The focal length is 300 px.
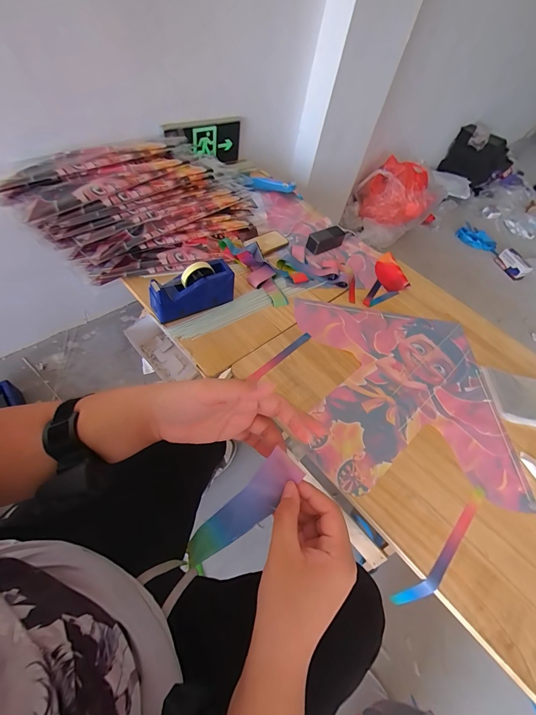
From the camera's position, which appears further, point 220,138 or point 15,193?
point 220,138

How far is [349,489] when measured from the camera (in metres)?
0.59

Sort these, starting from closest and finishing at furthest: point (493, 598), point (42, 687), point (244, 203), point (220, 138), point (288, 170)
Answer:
point (42, 687) < point (493, 598) < point (244, 203) < point (220, 138) < point (288, 170)

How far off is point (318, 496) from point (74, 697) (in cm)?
23.7

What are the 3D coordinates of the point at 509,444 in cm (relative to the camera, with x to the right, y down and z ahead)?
(56.5, 20.2, 70.9)

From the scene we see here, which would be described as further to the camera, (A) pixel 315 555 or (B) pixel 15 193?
(B) pixel 15 193

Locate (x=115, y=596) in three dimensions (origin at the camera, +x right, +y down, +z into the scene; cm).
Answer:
(-17.2, 27.1, 34.3)

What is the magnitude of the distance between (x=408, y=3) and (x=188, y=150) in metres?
1.06

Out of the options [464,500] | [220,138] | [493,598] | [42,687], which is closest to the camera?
[42,687]

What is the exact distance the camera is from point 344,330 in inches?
32.96

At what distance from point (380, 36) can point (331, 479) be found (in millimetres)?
1656

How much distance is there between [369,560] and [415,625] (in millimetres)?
201

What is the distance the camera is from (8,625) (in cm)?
23.8

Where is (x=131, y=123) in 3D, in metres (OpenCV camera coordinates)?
(-0.414, -0.709, 0.921)

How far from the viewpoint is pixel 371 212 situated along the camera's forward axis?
6.257 feet

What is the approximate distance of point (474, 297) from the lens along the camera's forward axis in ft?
6.08

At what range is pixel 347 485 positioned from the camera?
1.957 feet

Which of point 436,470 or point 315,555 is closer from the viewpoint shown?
point 315,555

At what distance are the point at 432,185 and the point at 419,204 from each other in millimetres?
132

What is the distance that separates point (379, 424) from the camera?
68.9 cm

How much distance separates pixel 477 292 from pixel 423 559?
72.25 inches

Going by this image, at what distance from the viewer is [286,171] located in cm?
151.7

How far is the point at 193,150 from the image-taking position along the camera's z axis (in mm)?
991
